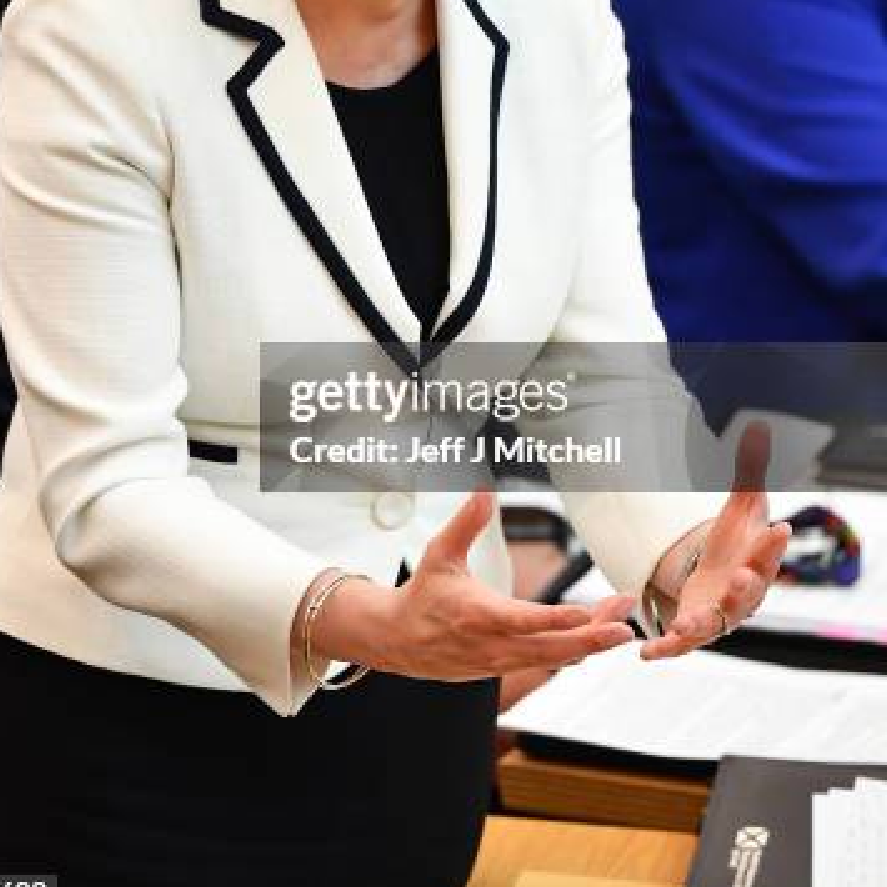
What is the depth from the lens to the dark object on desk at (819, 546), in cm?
511.1
